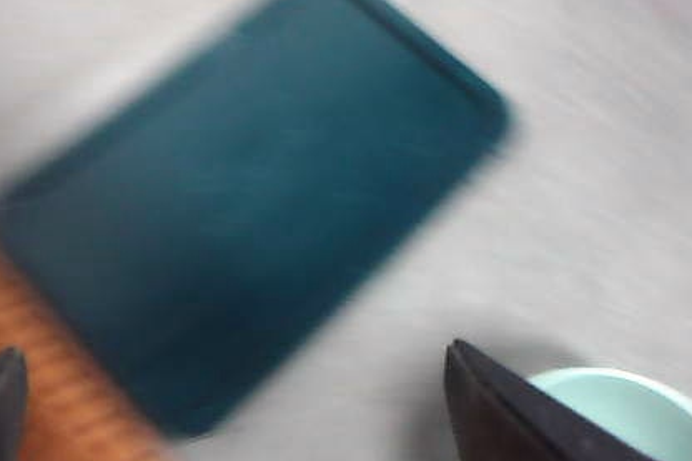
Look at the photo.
Prompt: Operator question: is the green bowl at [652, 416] on the right of the gripper?
Response: Yes.

Prompt: For alignment with the green bowl, how much vertical motion in the tool frame does the gripper need? (in cm)
Response: Offset is 15.7cm down.

Prompt: How far is the green bowl in front of your fingers, counting only the direction they point? (in cm)
Response: Approximately 19.2cm.

